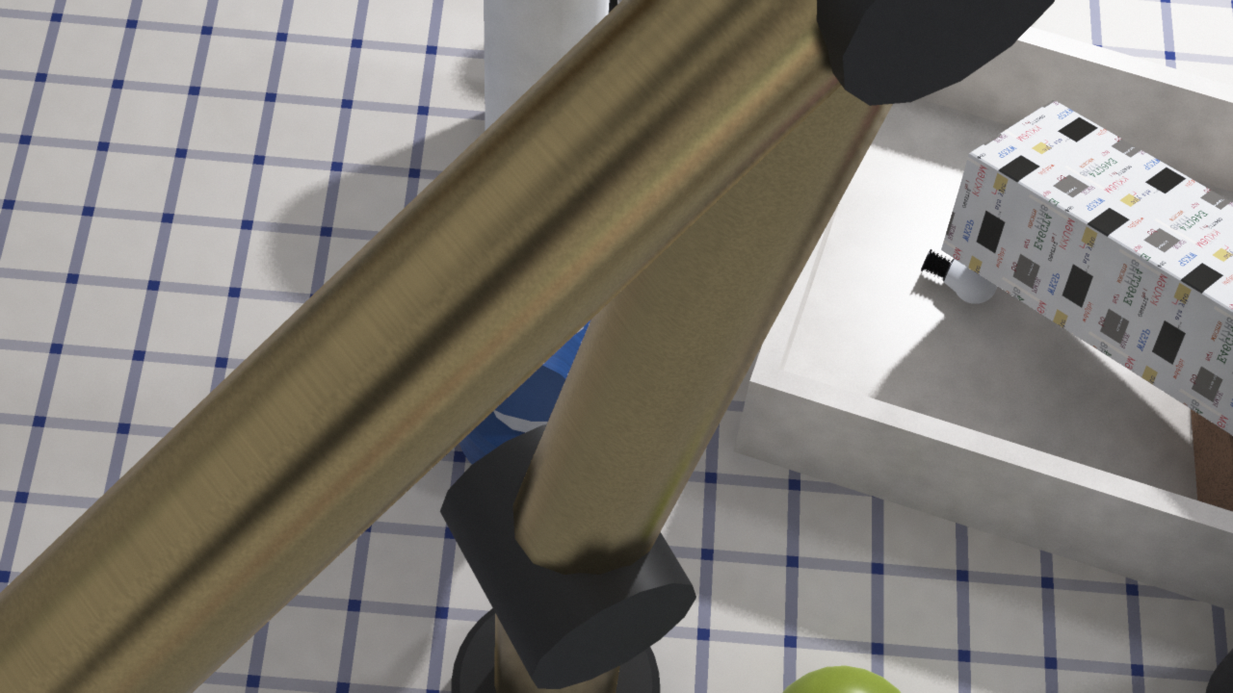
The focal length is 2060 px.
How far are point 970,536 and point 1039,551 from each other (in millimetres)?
35

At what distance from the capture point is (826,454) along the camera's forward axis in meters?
1.023

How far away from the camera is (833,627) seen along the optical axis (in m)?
1.007

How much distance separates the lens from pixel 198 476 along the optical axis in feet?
1.783

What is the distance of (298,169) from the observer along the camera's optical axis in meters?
1.122

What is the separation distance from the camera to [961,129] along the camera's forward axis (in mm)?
1157

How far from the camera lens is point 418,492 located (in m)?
1.030

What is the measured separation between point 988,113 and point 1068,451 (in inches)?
8.31

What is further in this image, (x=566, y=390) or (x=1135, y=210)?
(x=1135, y=210)

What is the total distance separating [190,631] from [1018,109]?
2.351 ft

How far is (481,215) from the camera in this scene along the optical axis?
53.5cm

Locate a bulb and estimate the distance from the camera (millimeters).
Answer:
(958, 278), 1087 millimeters

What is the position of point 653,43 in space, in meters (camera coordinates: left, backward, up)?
(-0.010, -0.530, 0.078)

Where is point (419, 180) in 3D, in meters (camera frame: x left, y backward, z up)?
(0.107, -1.123, 0.091)

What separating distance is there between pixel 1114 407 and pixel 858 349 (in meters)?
0.136

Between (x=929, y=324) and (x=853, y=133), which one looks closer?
(x=853, y=133)

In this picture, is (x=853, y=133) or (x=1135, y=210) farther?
(x=1135, y=210)

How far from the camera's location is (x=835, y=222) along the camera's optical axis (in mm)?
1121
